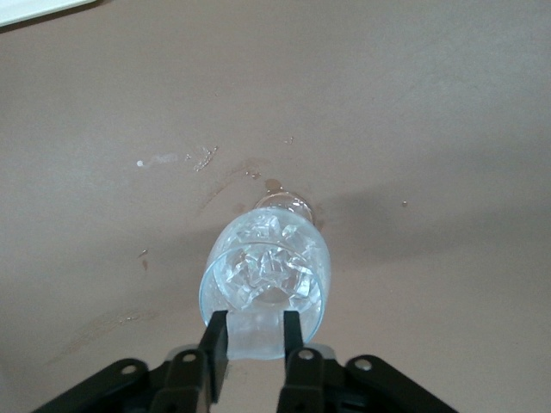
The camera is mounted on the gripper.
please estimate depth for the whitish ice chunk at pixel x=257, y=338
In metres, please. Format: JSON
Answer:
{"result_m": 0.165}
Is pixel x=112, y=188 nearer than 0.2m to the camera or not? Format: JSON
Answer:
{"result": false}
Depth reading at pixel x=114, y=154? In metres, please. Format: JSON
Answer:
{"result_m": 0.363}
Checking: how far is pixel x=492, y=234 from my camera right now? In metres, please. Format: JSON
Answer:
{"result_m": 0.345}
